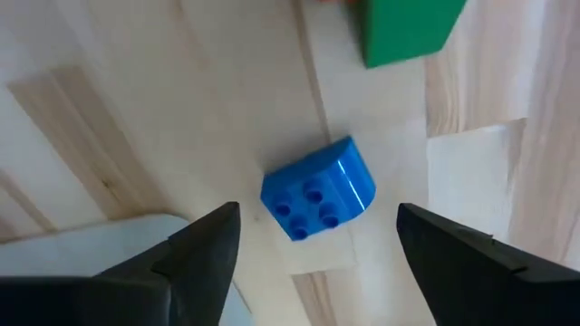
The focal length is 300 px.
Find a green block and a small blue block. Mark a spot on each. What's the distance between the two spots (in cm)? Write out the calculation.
Green block: at (405, 29), depth ≈ 9.9 cm
Small blue block: at (319, 189), depth ≈ 12.8 cm
Gap in the image plane ≈ 6.3 cm
Depth gap = 12.8 − 9.9 = 2.9 cm
Straight-line distance = √(gap in the image plane² + depth gap²) = √(6.3² + 2.9²) = 6.9 cm
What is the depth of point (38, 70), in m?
0.124
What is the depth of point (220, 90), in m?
0.127
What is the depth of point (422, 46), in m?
0.109
